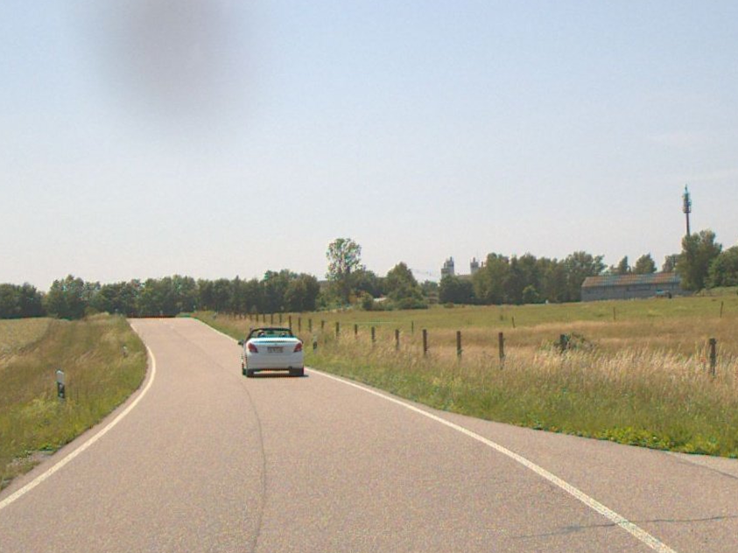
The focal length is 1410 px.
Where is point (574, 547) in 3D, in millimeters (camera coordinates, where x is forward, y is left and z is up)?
(9452, -1390, -1745)

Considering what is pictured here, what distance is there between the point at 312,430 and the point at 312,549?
11229mm

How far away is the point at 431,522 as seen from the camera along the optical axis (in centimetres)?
1094

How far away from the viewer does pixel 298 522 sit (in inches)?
438

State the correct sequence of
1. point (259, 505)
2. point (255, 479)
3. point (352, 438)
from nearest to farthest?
point (259, 505) < point (255, 479) < point (352, 438)

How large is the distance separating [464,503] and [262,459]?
489cm

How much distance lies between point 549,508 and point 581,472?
293 cm

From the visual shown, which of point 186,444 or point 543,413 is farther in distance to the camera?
point 543,413

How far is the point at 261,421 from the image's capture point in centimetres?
2319

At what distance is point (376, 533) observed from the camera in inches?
409

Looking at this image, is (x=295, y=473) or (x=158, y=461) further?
(x=158, y=461)

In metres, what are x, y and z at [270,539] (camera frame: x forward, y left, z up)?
(10.15, 0.71, -1.80)

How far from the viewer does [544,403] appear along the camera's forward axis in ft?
72.0

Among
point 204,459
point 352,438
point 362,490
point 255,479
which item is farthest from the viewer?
point 352,438

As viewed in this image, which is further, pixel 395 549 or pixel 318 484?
pixel 318 484

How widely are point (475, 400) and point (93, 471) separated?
893 centimetres

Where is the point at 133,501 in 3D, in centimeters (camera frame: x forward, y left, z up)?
(1350, 224, -204)

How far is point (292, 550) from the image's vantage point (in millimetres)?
9711

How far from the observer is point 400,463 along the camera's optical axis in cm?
1574

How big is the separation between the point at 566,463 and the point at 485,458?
111cm

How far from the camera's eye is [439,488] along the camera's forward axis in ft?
43.2

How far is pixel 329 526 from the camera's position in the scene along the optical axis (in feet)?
35.2

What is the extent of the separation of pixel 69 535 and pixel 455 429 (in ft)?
32.2
